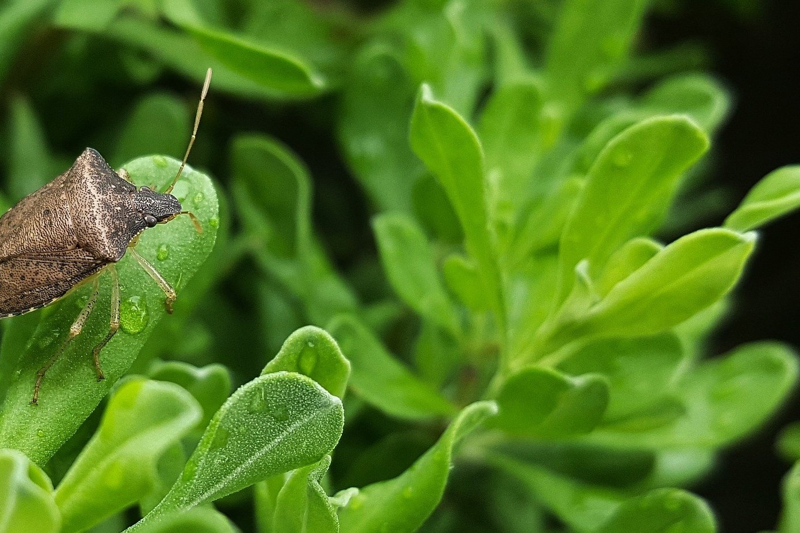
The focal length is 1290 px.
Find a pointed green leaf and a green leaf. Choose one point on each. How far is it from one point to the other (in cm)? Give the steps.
Pointed green leaf: pixel (459, 182), depth ≈ 6.7 cm
Green leaf: pixel (134, 315), depth ≈ 6.4 cm
Gap in the image plane ≈ 1.8 cm
Depth gap = 6.7 − 6.4 = 0.3 cm
Distance = √(gap in the image plane² + depth gap²) = √(1.8² + 0.3²) = 1.8 cm
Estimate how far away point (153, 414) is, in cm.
5.2
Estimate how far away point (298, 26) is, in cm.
9.7
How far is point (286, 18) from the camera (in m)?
0.096
